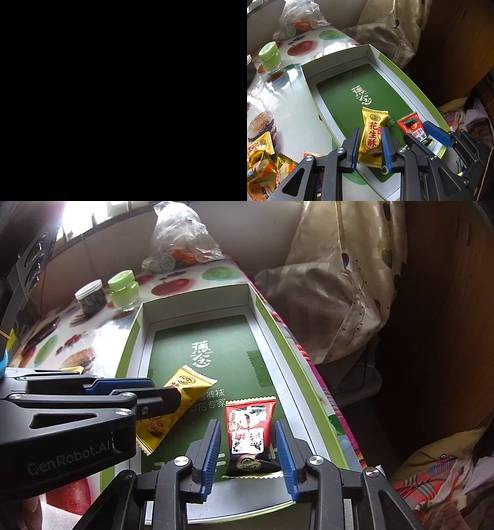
dist the spot at pixel 442,136 to the yellow snack packet located at 372,139 (centimeters) ... 10.1
range the spot at pixel 286,80 to the spot at pixel 423,104 (centimeters) ... 27.0
camera proximity the yellow snack packet located at 372,139 vs the spot at pixel 354,116 ... yellow snack packet located at 372,139
the spot at pixel 423,104 camera range (centimeters) ... 16.4
farther from lens, the spot at pixel 355,55 or the spot at pixel 408,40 ... spot at pixel 408,40
the spot at pixel 333,128 z-depth (centimeters) ... 13.5
nearest pick (the spot at pixel 286,80, the spot at pixel 442,136) ... spot at pixel 442,136
Euclidean the spot at pixel 355,55–the spot at pixel 354,116 (centimeters) ... 12.9
